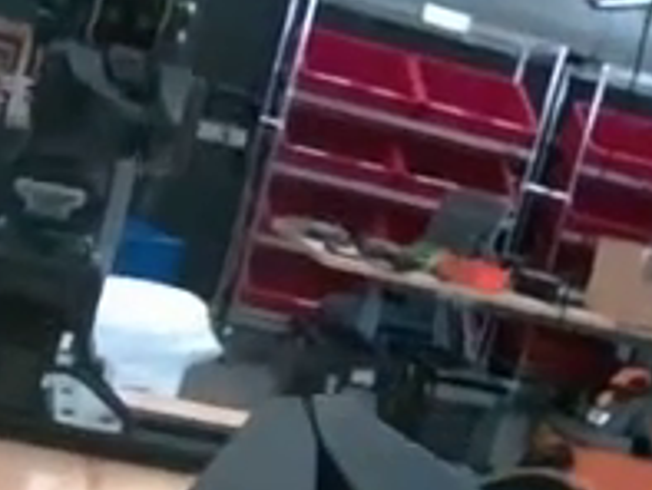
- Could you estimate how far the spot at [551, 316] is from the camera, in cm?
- Roughly 312.2 centimeters.
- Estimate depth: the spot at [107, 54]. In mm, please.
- I'd say 623 millimeters.
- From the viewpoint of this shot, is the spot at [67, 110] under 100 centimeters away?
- Yes
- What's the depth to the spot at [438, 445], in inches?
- That's 119.4 inches.
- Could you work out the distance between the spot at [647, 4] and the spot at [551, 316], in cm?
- Looks like 248.5 centimeters.
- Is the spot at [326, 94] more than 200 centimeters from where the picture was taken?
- Yes
